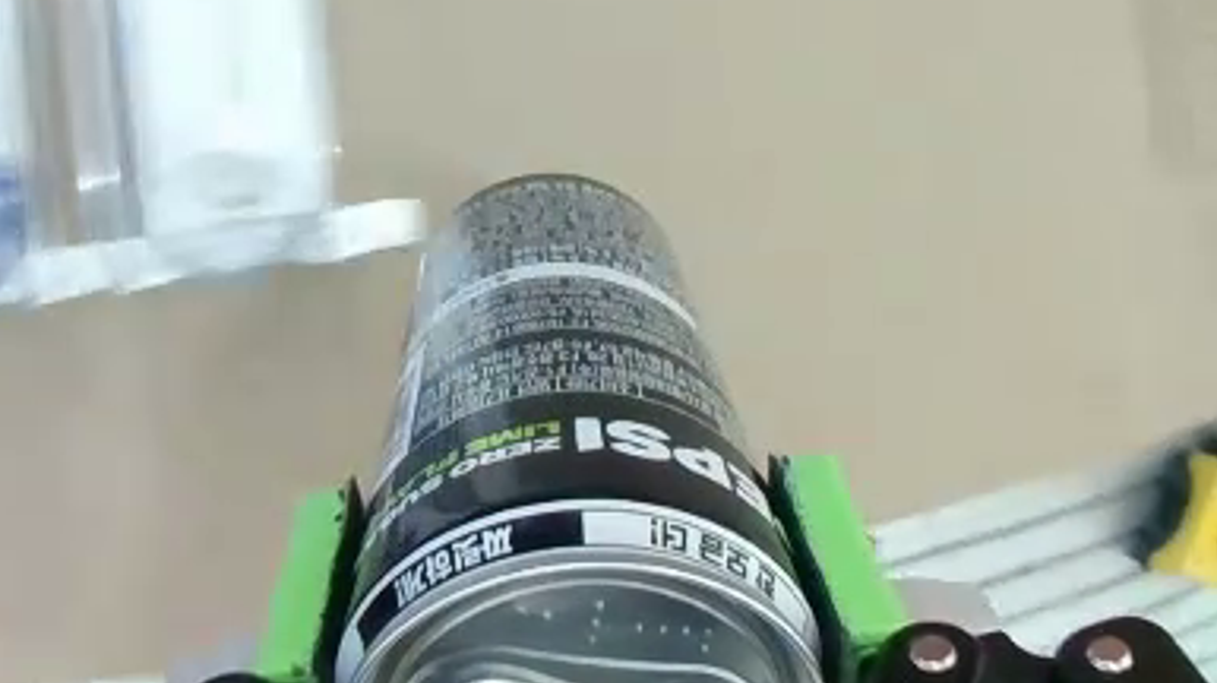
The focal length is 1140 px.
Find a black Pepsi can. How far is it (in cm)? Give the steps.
Position in the image: (554, 377)
Edge pixels: (361, 542), (788, 542)
Size in pixels = 788 - 361 = 427 px
Real size: about 4.6 cm
Distance from the camera = focal length * real size / size in pixels = 1140 * 4.6 / 427 = 12.3 cm
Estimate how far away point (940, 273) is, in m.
0.478
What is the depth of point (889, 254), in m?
0.474
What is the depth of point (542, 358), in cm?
14.1
